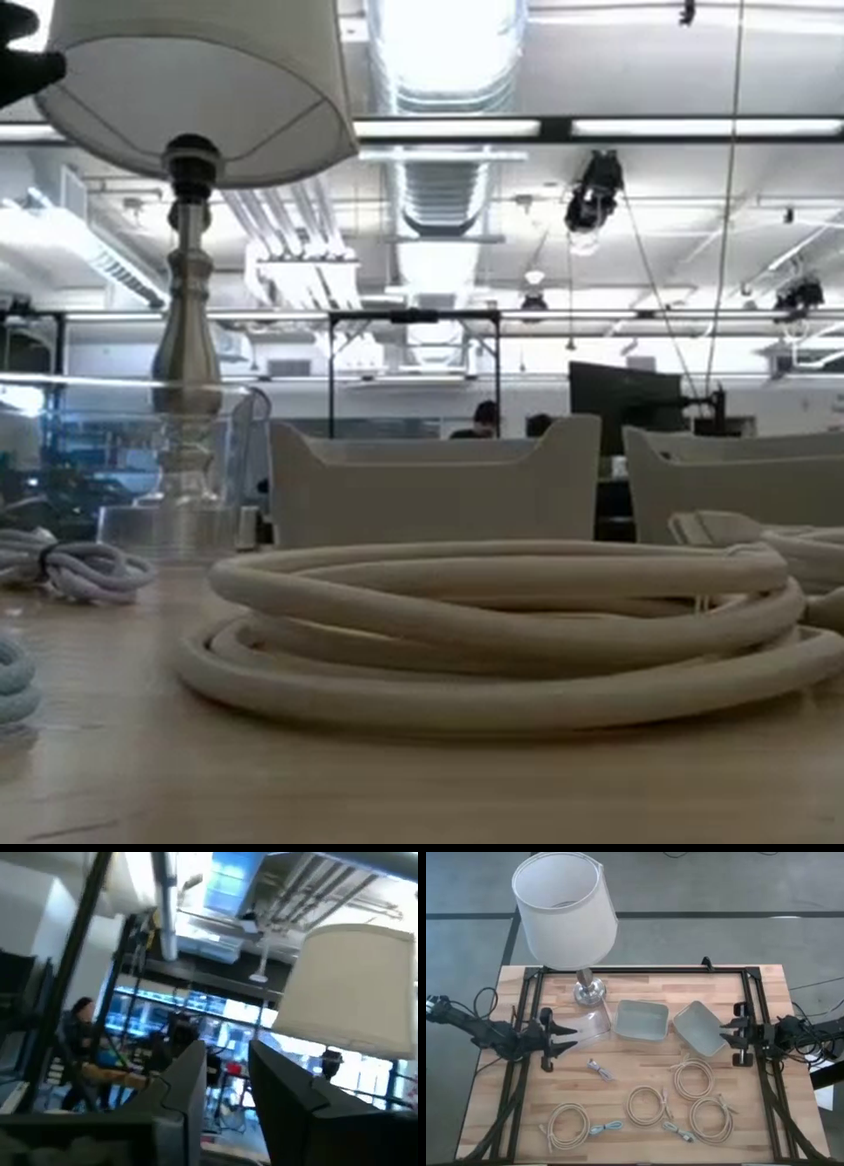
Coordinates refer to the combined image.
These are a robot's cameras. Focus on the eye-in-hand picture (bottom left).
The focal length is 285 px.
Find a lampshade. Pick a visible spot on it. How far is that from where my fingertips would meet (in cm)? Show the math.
Where the fingertips would meet: at (232, 1056), depth ~ 10.9 cm
Lampshade: at (356, 991), depth ~ 48.5 cm
Forward = object depth - fingertip depth = 48.5 - 10.9 = 37.6 cm
Right of the fingertips ~ 25.0 cm
Down from the fingertips ~ -4.8 cm
Straight-line distance = sqrt(forward**2 + right**2 + down**2) = sqrt(37.6**2 + 25.0**2 + (-4.8)**2) = 45.4 cm
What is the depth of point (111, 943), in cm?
439.5
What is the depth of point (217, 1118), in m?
3.878
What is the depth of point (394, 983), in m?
0.478
